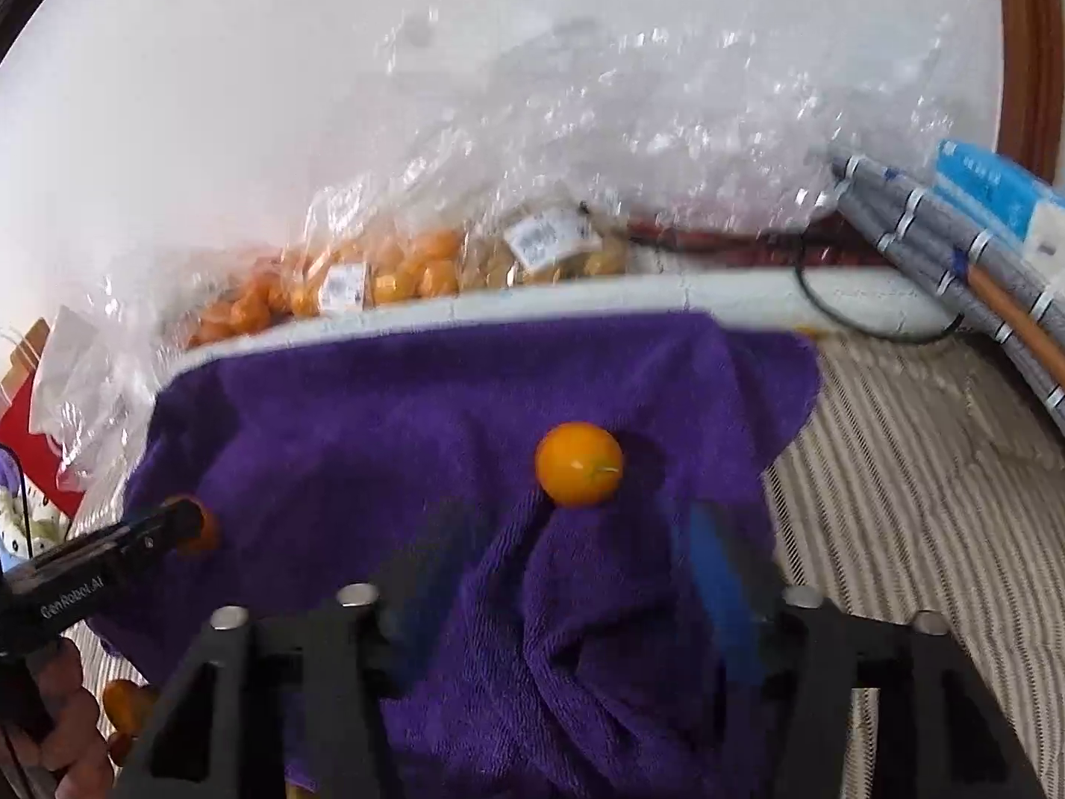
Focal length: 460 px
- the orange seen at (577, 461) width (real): 0.032 m
